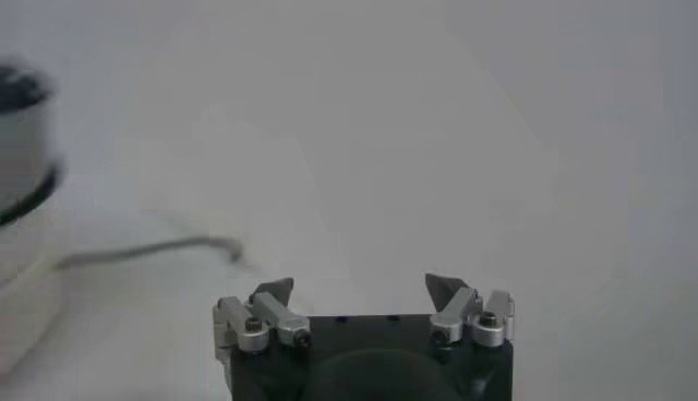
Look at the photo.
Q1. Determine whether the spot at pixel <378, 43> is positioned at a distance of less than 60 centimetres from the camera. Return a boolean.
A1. True

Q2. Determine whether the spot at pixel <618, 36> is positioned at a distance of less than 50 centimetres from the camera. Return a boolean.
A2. True

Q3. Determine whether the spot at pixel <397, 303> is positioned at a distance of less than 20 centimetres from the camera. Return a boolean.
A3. False

